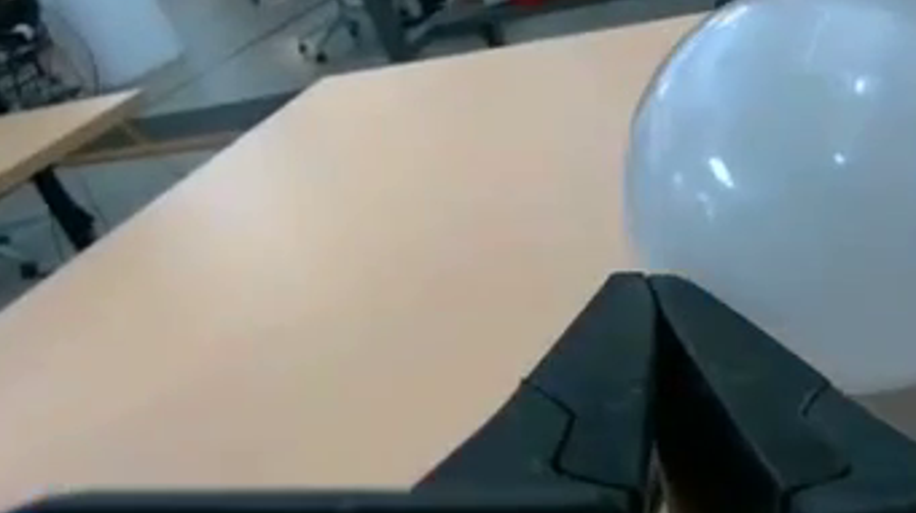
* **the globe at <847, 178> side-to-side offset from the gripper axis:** Right: 27 millimeters.
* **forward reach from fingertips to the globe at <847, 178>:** 13 millimeters.
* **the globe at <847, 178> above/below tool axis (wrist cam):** Up: 13 millimeters.
